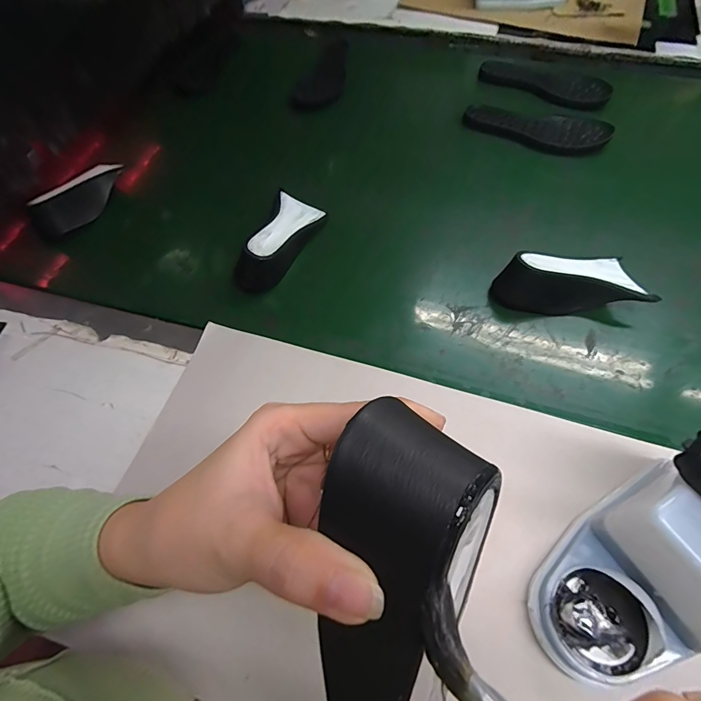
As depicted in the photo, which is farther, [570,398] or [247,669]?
[570,398]

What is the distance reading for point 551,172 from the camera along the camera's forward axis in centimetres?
58.8

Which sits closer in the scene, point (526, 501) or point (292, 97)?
point (526, 501)

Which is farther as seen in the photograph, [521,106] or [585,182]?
[521,106]

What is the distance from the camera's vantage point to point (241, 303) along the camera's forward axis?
0.52 m

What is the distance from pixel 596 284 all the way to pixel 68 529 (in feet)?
1.68

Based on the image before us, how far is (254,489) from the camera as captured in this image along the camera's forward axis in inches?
6.01

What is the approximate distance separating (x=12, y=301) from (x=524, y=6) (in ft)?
3.50

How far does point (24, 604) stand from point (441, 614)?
0.810 feet

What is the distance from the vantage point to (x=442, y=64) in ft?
2.50

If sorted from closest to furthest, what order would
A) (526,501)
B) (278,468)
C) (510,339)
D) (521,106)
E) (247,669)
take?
1. (278,468)
2. (247,669)
3. (526,501)
4. (510,339)
5. (521,106)

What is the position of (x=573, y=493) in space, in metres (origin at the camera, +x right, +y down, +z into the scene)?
(0.200, 0.129, 0.346)

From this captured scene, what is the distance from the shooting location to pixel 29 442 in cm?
39.9

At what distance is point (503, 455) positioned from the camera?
1.192 ft

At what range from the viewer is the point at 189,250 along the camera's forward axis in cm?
83.5

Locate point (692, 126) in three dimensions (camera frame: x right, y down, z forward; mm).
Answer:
(579, -380, 650)

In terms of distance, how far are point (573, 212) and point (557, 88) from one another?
32.0 cm

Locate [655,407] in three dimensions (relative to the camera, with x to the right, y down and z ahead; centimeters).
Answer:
(31.8, 5.9, 40.0)

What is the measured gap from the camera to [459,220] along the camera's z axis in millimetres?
547

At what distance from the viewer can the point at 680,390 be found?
0.41m

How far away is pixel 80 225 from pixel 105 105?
20.5 cm

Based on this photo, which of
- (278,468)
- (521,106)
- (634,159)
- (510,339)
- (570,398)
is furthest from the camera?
(521,106)

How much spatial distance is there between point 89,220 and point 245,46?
532 mm
